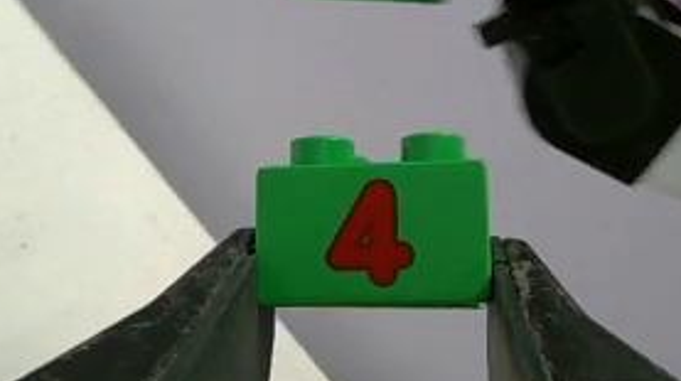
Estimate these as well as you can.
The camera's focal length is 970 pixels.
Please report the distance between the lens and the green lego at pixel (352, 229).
13 cm

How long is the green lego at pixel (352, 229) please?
3 cm

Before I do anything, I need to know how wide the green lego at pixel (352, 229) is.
2 cm

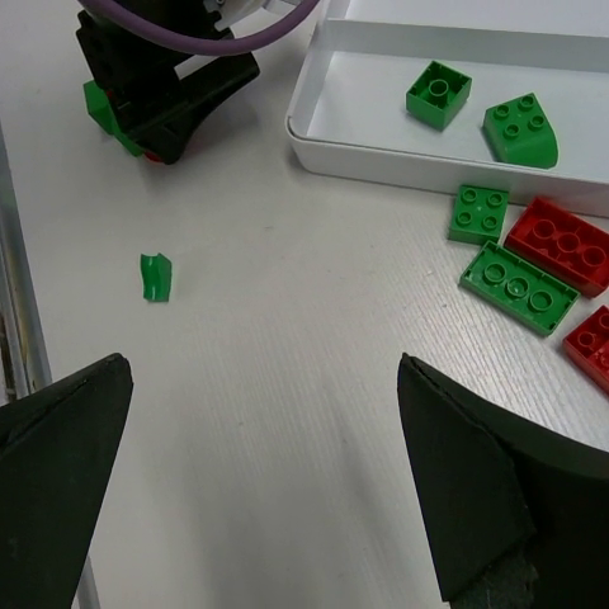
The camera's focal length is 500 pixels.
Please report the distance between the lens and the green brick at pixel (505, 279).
32 cm

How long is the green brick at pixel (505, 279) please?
6 cm

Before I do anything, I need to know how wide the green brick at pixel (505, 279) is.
3 cm

